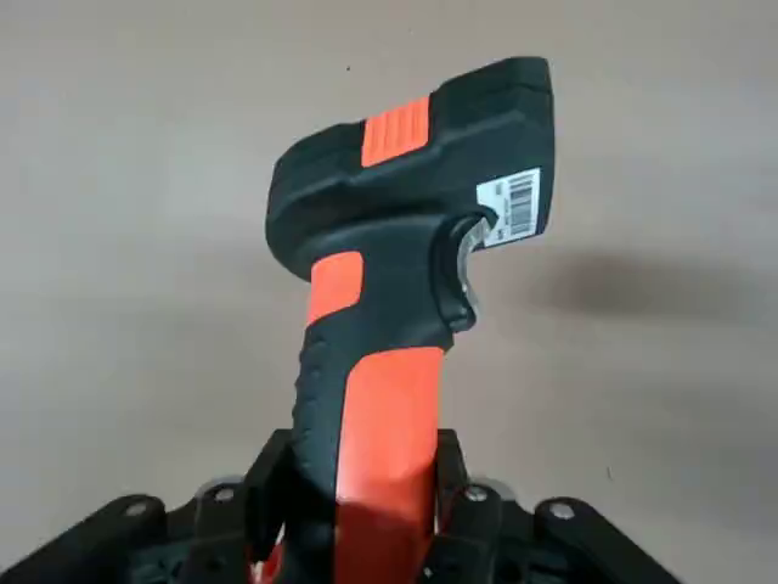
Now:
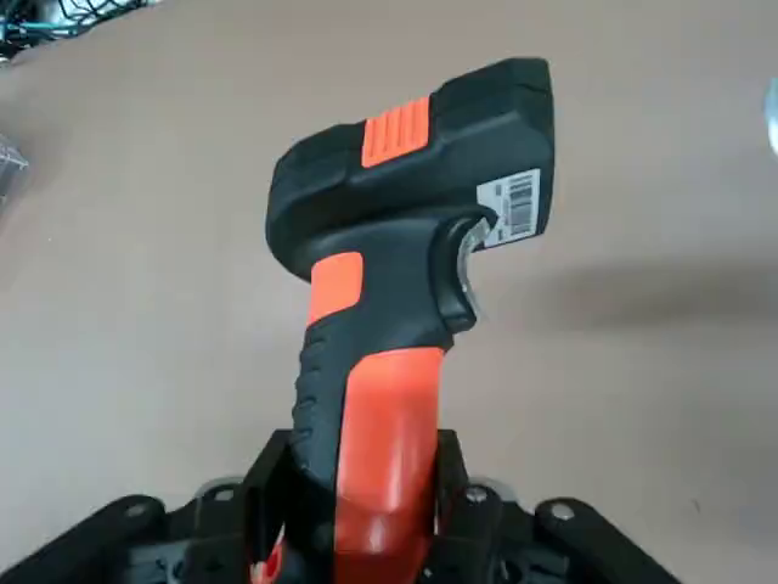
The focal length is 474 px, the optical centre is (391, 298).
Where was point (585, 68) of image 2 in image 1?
[618, 26]
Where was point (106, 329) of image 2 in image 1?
out of view
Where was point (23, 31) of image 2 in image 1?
out of view
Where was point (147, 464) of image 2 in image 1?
[22, 360]
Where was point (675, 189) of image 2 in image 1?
[669, 181]
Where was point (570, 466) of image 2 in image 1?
[504, 427]
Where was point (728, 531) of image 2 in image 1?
[626, 498]
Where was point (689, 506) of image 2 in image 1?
[600, 475]
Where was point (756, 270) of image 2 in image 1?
[715, 277]
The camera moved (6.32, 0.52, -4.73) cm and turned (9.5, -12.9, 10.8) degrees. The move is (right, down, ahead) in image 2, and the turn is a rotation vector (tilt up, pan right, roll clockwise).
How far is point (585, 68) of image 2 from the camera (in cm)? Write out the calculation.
In image 1: (618, 26)
Lens distortion: small
With the camera's turn undone = (618, 26) rotated by (-9.5, 12.9, -10.8) degrees = (684, 48)
Shift in x = 684 - 585 = 99 px
Pixels from centre = 684 - 391 = 293 px
Depth = (focal length · move right - pixels from centre · move ahead) / shift = (474 · 6.32 - 293 · (-4.73)) / 99 = (2995.68 - (-1385.89)) / 99 = 4381.57 / 99 = 44.3 cm
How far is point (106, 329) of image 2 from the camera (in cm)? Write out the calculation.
In image 1: out of view, so can't triangulate
Depth by eye ≈ 66.3 cm
